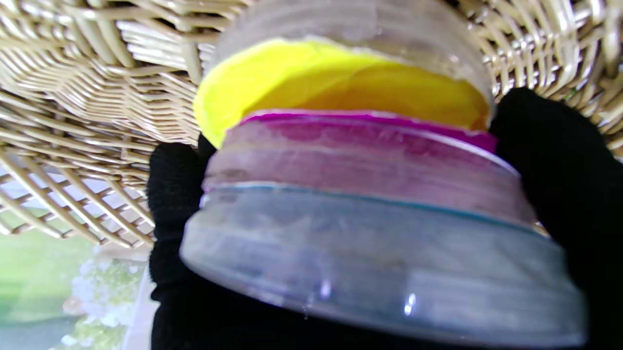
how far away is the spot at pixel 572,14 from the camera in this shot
The camera is 0.079 m from the spot at pixel 572,14.
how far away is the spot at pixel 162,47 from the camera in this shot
The camera is 0.094 m from the spot at pixel 162,47.
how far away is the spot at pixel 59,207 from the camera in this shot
The camera is 0.136 m from the spot at pixel 59,207.
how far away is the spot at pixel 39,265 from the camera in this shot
The camera is 0.273 m from the spot at pixel 39,265.
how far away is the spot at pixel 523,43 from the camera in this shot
The camera is 0.091 m from the spot at pixel 523,43.
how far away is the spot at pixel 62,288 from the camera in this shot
The camera is 0.273 m from the spot at pixel 62,288.
